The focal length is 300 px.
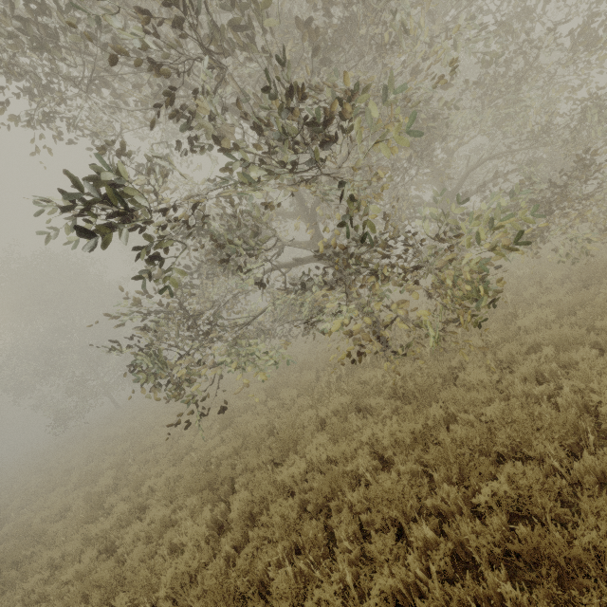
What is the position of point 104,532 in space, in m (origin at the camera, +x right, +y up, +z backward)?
(-4.85, -5.60, -7.41)

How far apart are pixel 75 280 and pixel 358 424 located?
31444 millimetres

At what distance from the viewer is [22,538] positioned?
32.6 ft

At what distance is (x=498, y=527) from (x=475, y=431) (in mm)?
1755

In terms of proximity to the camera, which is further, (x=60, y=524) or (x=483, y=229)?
(x=60, y=524)

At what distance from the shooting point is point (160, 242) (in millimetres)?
3945

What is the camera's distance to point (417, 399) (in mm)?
6832

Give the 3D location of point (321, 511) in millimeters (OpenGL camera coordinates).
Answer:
(312, -3700, -5395)

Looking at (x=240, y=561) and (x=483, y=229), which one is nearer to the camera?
(x=483, y=229)

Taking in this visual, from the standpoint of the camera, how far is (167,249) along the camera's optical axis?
4.23 m

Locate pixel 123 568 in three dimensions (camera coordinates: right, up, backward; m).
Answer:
(-3.50, -5.16, -5.90)

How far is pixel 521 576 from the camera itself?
10.5 feet

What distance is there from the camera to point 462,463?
4.49m

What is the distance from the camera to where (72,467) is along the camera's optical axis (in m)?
17.3

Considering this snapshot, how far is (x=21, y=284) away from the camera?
2655cm

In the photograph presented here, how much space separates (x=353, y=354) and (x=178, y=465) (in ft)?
22.3

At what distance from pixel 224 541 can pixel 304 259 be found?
7419mm

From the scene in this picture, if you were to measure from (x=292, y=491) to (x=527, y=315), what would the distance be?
22.5 ft

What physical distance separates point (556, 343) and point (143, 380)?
29.2 feet

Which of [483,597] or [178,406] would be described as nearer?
[483,597]

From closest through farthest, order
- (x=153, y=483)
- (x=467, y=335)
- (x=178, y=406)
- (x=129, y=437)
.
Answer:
(x=467, y=335), (x=153, y=483), (x=129, y=437), (x=178, y=406)

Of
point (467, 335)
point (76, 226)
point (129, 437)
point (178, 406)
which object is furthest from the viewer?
point (178, 406)

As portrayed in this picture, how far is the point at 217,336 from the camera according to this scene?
8.70 m
